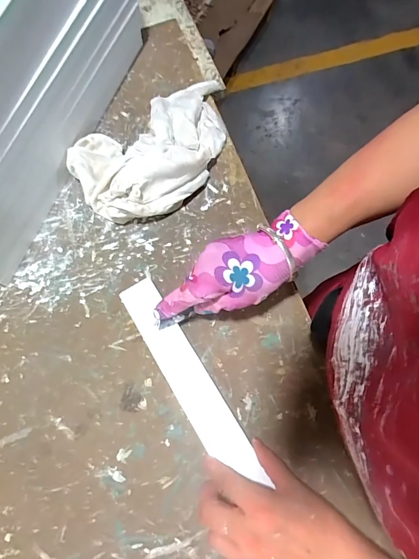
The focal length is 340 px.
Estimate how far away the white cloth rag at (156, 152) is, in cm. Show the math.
Edges: (67, 169), (219, 84)
Real size ~ 23.1 cm
Size in the image = sqrt((219 - 67)**2 + (169 - 84)**2) = 174 px
Depth = focal length * real size / size in the image = 340 * 23.1 / 174 = 45.1 cm
